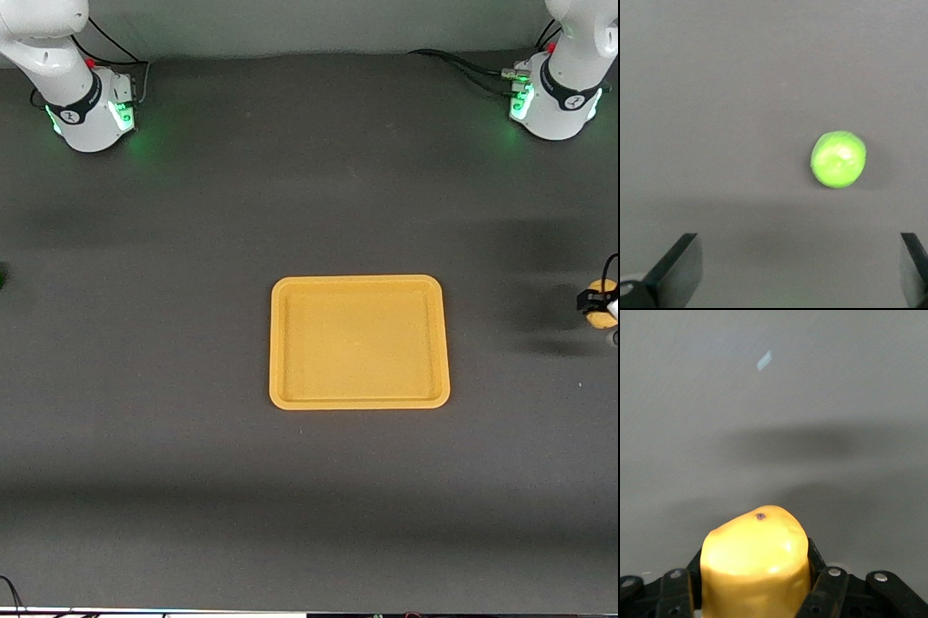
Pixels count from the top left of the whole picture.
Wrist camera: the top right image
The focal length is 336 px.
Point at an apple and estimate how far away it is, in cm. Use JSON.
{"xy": [838, 159], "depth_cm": 40.9}
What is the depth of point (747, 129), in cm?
48.2
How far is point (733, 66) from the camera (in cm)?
47.3
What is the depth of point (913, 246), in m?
0.133
